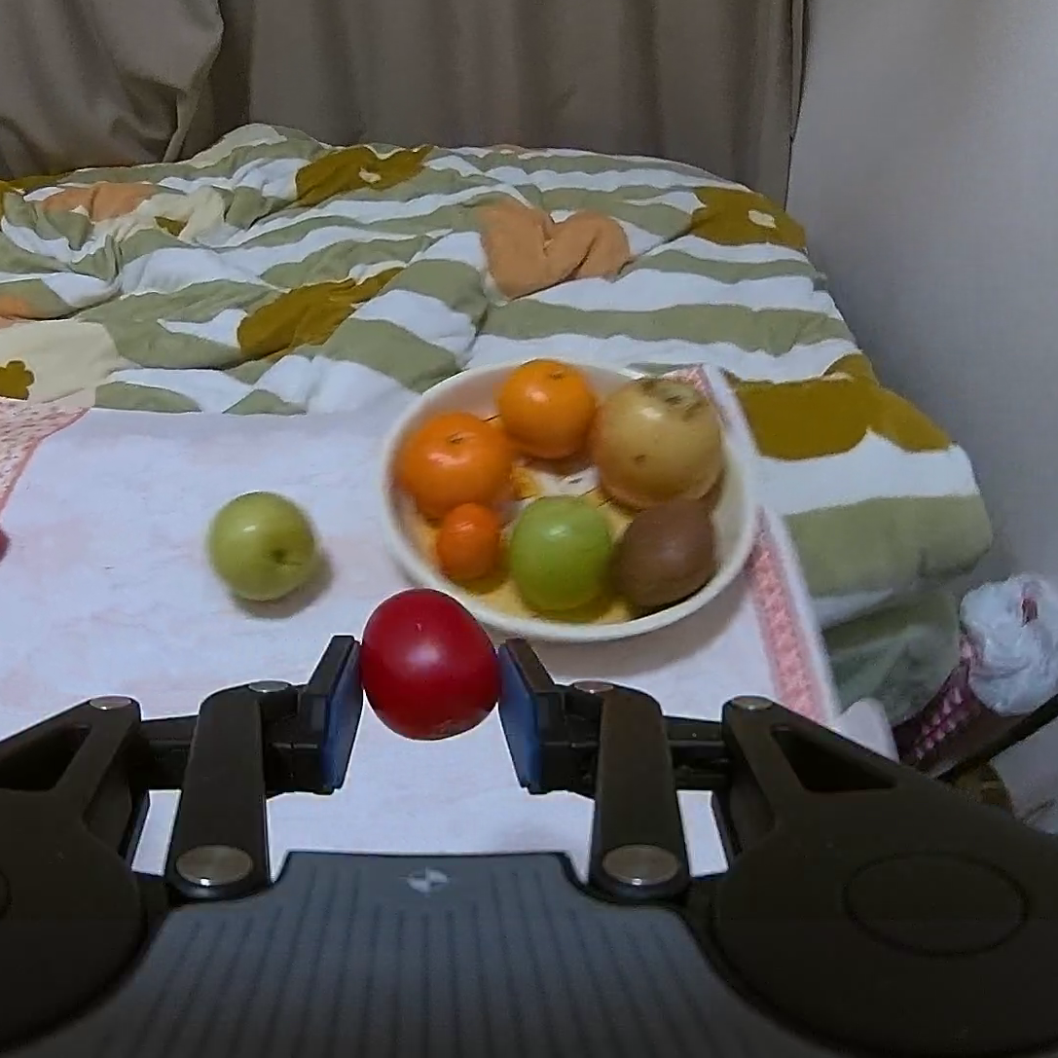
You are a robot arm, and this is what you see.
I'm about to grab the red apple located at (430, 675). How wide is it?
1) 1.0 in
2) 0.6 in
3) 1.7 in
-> 1
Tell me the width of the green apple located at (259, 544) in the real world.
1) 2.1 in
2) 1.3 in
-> 1
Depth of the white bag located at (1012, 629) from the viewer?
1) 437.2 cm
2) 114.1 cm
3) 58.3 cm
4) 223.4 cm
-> 3
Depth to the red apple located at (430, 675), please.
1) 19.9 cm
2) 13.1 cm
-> 2
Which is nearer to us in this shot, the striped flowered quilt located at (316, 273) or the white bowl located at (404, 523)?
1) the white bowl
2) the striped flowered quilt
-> 1
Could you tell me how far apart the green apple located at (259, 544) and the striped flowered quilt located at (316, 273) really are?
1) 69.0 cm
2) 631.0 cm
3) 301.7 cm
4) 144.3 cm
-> 1
